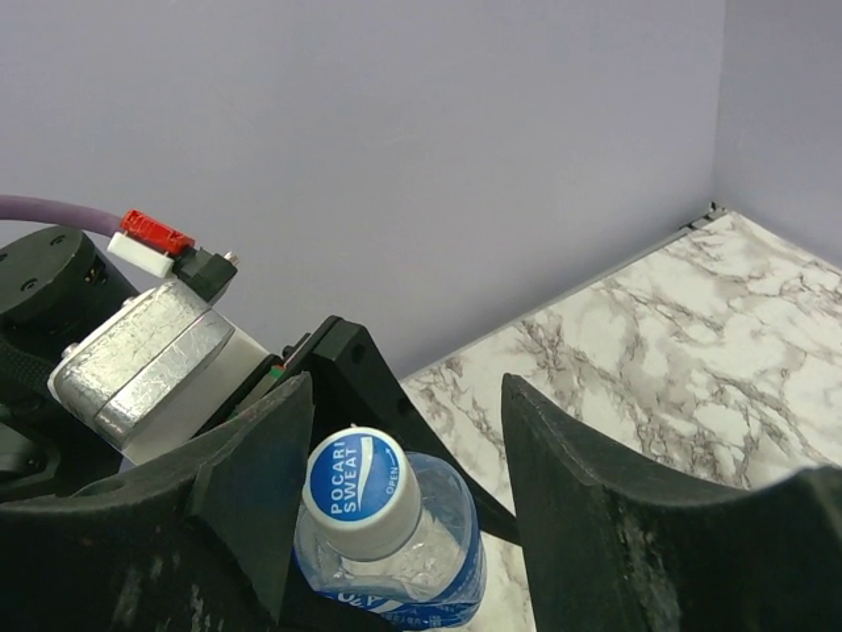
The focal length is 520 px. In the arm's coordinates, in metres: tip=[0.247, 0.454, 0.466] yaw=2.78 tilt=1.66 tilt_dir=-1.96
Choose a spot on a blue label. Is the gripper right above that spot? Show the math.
Blue label: pixel (355, 474)
Spot straight below the gripper: (451, 475)
Error right in the picture ≈ -0.017 m
Error up in the picture ≈ -0.021 m
Picture right, in the arm's axes = (cos(yaw), sin(yaw)) = (cos(2.78), sin(2.78)) = (-0.935, 0.354)
Picture up, in the arm's axes = (-sin(yaw), cos(yaw)) = (-0.354, -0.935)
Move = error right × picture right + error up × picture up = -0.017 × (-0.935, 0.354) + (-0.021) × (-0.354, -0.935) = (0.023, 0.014) m
Goal = tip + move = (0.247, 0.454) + (0.023, 0.014) = (0.270, 0.468) m
Length of the move = √(0.023² + 0.014²) = 0.027 m
Lined up (within 0.02 m)? 0.027 ≥ 0.02, so no
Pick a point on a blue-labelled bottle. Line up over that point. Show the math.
Blue-labelled bottle: pixel (387, 533)
Spot straight below the gripper: (451, 475)
Error right in the picture ≈ -0.011 m
Error up in the picture ≈ -0.033 m
Picture right, in the arm's axes = (cos(yaw), sin(yaw)) = (cos(2.78), sin(2.78)) = (-0.935, 0.354)
Picture up, in the arm's axes = (-sin(yaw), cos(yaw)) = (-0.354, -0.935)
Move = error right × picture right + error up × picture up = -0.011 × (-0.935, 0.354) + (-0.033) × (-0.354, -0.935) = (0.022, 0.027) m
Goal = tip + move = (0.247, 0.454) + (0.022, 0.027) = (0.269, 0.481) m
Length of the move = √(0.022² + 0.027²) = 0.035 m
Lined up before the move (within 0.02 m)? 0.035 ≥ 0.02, so no
